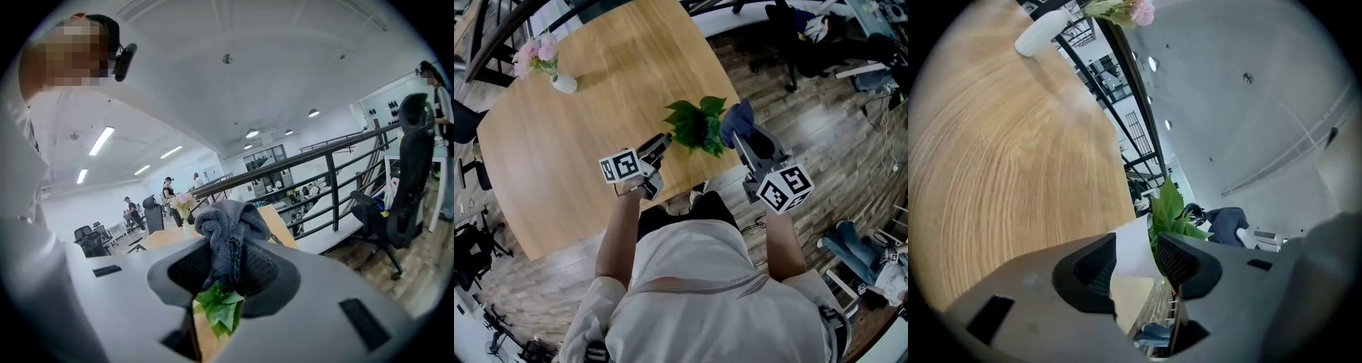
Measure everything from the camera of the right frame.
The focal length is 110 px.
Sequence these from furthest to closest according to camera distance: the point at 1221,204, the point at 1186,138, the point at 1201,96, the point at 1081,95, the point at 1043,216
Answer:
the point at 1186,138 > the point at 1221,204 > the point at 1201,96 > the point at 1081,95 > the point at 1043,216

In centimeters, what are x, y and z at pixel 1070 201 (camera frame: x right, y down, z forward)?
(-10.0, 3.1, 14.5)

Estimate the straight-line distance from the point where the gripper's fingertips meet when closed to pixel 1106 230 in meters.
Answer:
0.124

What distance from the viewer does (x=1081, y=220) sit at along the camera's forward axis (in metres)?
0.152

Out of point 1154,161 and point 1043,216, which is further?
point 1154,161

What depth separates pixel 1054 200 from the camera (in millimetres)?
120

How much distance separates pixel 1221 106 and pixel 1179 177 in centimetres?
462.1

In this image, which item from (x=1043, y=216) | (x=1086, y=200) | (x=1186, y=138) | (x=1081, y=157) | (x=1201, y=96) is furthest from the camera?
(x=1186, y=138)

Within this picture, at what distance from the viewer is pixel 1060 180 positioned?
140mm

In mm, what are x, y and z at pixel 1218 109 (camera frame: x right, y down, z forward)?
(2589, -2259, 2526)

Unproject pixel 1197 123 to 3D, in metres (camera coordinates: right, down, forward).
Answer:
(2.714, -2.593, 4.097)

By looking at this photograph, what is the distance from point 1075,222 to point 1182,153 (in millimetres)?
5949

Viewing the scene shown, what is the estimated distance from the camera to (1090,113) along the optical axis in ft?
1.065

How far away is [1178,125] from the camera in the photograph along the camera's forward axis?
5.315 meters

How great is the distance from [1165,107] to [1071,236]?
7421 mm

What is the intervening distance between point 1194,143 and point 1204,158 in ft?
3.002

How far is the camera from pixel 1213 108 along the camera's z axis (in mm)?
2683

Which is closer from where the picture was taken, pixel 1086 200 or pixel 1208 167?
pixel 1086 200

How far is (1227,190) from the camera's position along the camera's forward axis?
3.861 metres

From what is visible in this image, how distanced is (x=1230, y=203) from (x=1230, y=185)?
0.881 metres

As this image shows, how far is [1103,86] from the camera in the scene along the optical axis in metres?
5.151

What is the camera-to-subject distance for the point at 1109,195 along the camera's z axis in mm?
274

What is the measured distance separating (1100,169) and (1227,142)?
13.867 feet

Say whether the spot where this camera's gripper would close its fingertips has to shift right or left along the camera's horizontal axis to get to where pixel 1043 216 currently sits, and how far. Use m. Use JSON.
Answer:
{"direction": "left", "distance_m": 0.115}

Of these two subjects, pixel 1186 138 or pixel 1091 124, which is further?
pixel 1186 138

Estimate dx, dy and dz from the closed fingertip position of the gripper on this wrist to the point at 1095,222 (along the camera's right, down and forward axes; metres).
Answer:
(-0.083, 0.021, 0.070)

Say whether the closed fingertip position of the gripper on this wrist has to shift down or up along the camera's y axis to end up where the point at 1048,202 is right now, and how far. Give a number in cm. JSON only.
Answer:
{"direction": "up", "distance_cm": 2.7}
